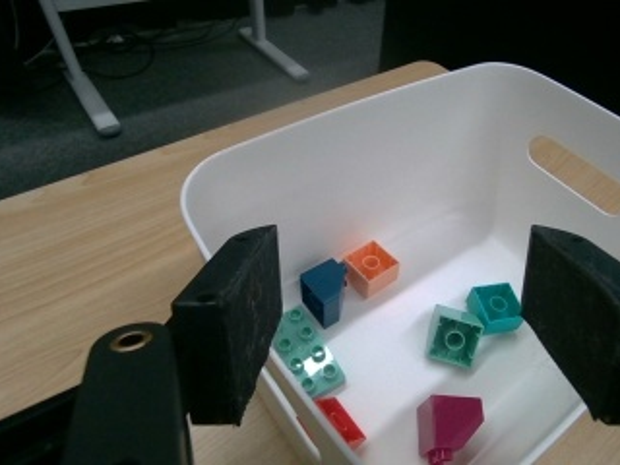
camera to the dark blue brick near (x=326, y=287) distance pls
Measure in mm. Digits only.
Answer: 291
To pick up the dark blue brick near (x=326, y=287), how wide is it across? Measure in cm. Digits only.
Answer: 3.0
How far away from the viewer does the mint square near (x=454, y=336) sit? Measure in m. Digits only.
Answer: 0.297
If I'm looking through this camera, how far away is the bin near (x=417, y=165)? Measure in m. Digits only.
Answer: 0.322
